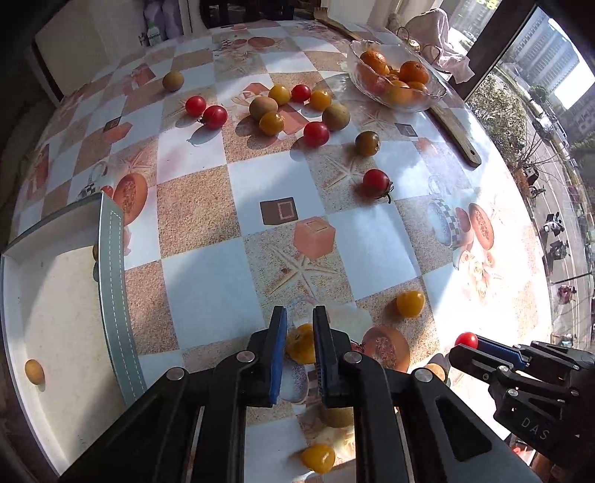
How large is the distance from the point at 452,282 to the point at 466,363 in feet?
0.244

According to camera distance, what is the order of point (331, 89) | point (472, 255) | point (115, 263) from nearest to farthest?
point (115, 263) < point (472, 255) < point (331, 89)

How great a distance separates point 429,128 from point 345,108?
0.126m

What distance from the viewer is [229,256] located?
0.502 ft

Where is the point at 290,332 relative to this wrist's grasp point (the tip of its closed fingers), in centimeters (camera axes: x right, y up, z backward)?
(-0.5, -1.6, -1.3)

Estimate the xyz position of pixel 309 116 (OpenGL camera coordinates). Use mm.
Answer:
(10, 133, -195)

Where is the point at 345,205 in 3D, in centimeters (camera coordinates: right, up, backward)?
(3.6, 3.7, -17.3)

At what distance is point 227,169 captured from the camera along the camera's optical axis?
0.170m

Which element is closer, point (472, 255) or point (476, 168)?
point (472, 255)

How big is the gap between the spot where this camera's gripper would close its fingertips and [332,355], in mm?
53

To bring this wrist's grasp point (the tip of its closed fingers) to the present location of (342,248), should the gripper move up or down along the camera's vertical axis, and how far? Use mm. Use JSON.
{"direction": "up", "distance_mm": 39}

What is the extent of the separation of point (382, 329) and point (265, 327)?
8.2 cm

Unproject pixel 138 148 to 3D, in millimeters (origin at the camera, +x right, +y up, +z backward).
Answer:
(-159, 103, -168)

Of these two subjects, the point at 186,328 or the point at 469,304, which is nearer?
the point at 186,328

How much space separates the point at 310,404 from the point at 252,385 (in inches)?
3.58

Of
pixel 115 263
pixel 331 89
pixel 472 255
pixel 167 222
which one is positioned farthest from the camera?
pixel 331 89

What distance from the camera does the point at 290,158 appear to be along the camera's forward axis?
17.9 centimetres

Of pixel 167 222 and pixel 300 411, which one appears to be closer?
pixel 300 411

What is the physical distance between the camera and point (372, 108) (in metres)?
0.212

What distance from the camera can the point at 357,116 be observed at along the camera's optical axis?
0.667 feet

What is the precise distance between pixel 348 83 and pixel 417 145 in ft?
0.381

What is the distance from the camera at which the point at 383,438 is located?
40mm

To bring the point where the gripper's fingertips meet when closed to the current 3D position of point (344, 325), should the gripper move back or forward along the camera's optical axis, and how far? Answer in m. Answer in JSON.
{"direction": "forward", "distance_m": 0.019}

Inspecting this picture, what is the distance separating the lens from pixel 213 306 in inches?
5.65

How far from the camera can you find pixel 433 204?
0.186m

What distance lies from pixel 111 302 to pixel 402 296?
198 millimetres

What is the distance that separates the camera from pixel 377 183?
163 mm
